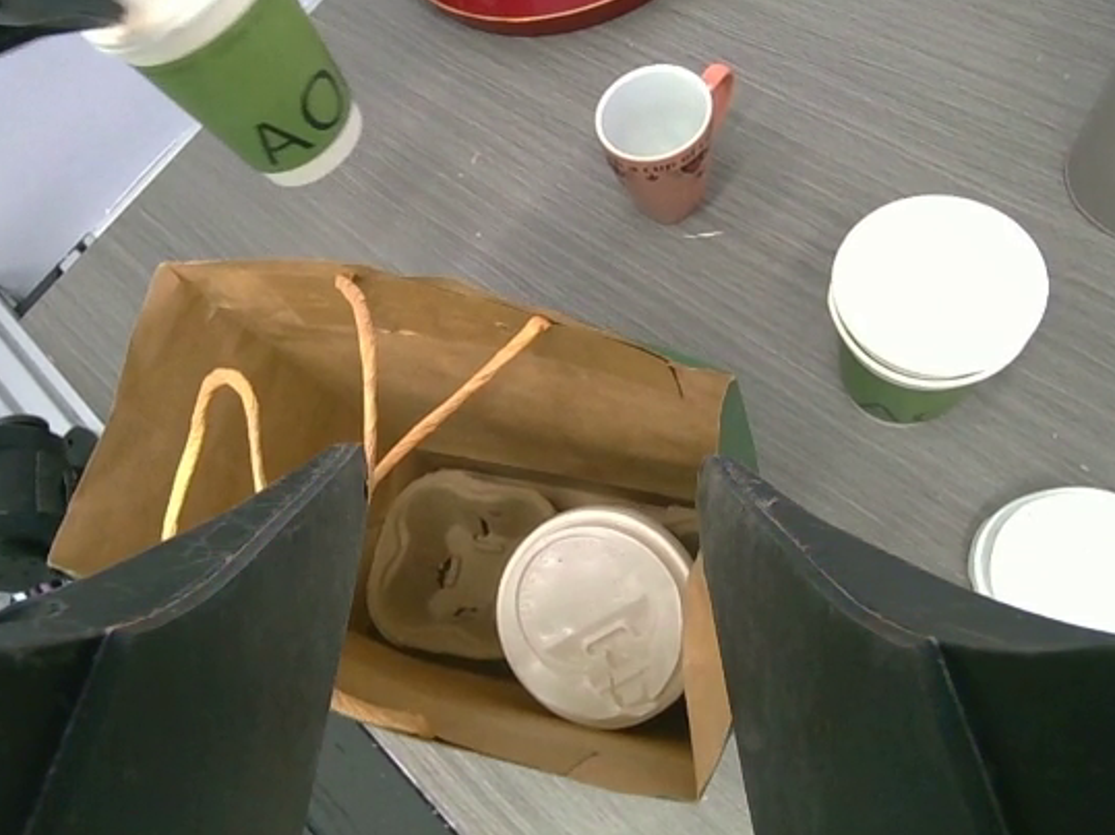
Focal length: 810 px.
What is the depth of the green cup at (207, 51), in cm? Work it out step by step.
Real span ≈ 7.3 cm
Opposite edges: (150, 82), (300, 4)
Apparent span = sqrt((300 - 150)^2 + (82 - 4)^2) = 169 px
Depth = focal length * real span / apparent span = 810 * 7.3 / 169 = 35.0 cm
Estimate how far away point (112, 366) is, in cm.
63.1
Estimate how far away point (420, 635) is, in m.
0.45
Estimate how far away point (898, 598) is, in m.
0.08
